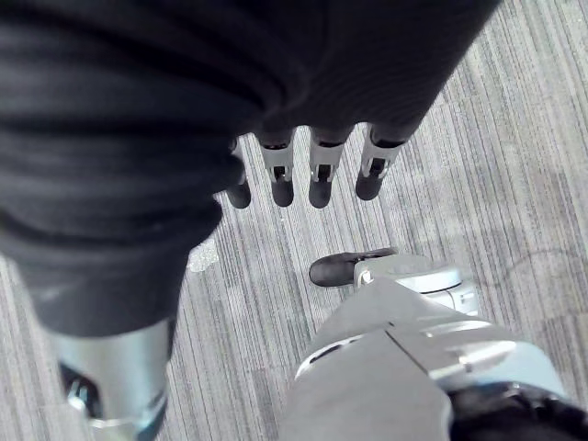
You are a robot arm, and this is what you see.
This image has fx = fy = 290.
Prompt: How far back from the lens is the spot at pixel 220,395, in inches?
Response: 27.1 in

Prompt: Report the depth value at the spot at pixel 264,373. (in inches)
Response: 26.3 in

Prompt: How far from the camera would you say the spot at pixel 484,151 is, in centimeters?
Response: 59.0 cm

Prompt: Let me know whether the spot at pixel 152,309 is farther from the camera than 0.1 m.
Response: no

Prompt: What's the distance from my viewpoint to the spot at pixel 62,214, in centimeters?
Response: 5.0 cm

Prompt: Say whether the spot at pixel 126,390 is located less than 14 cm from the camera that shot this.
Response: yes

